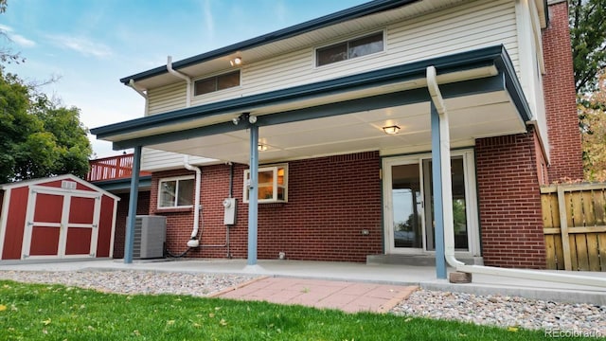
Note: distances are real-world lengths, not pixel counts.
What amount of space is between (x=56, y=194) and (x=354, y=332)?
10.1m

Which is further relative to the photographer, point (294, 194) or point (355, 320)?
point (294, 194)

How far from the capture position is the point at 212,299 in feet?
14.3

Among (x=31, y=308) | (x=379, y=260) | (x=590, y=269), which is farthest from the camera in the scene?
(x=379, y=260)

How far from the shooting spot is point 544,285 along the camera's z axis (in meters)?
4.41

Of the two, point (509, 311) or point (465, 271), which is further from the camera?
point (465, 271)

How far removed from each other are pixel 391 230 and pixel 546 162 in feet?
13.6

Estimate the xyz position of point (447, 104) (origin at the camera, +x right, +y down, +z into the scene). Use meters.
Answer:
(1.91, -0.87, 5.34)

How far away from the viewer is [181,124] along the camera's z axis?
6.97 meters

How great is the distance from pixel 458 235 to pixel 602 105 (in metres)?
12.9

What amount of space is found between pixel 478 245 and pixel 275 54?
5892 millimetres

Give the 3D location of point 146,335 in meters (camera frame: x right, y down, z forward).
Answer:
(-1.12, 1.18, 2.89)

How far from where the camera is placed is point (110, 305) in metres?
4.07

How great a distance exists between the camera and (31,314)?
366 centimetres

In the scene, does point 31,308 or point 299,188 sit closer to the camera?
point 31,308

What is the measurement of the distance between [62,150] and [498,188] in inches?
535

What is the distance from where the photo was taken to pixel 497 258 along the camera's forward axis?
659 cm

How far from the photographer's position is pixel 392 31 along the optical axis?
26.3ft

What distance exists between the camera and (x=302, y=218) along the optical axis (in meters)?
8.96

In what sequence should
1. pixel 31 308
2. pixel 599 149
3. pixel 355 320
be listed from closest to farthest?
pixel 355 320, pixel 31 308, pixel 599 149

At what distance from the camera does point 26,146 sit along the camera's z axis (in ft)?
41.1

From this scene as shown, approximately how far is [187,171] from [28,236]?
13.3 feet

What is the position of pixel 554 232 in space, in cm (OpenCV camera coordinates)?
(389, 96, 626)
